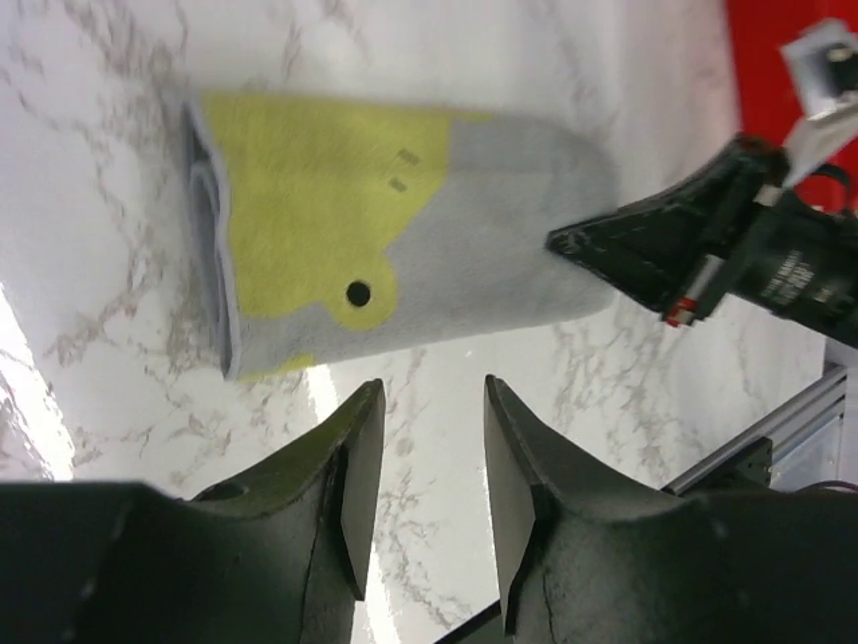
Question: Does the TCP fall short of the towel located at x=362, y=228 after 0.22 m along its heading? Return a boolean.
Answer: False

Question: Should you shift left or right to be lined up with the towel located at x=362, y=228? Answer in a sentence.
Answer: Relative to my fingers, the towel located at x=362, y=228 is on my left.

